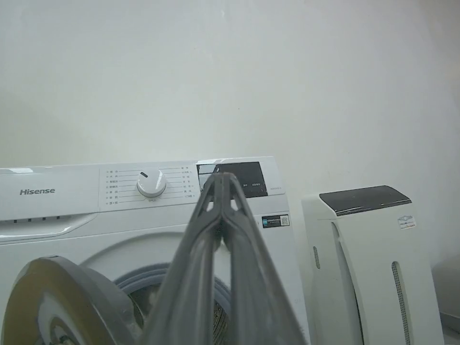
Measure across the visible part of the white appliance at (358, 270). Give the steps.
Actual size ≈ 39.4 cm
Opposite edges: (313, 276), (428, 263)
Apparent size = √((428 − 313)² + (276 − 263)²) = 116 px
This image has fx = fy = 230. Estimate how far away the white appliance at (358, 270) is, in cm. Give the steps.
Depth = focal length × actual size ÷ apparent size = 230 × 39.4 ÷ 116 = 78.1 cm
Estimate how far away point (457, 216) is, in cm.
117.9
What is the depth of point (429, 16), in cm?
141.7
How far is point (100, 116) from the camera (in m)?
0.936
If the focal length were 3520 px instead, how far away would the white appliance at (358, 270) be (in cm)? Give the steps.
Depth = focal length × actual size ÷ apparent size = 3520 × 39.4 ÷ 116 = 1195.6 cm
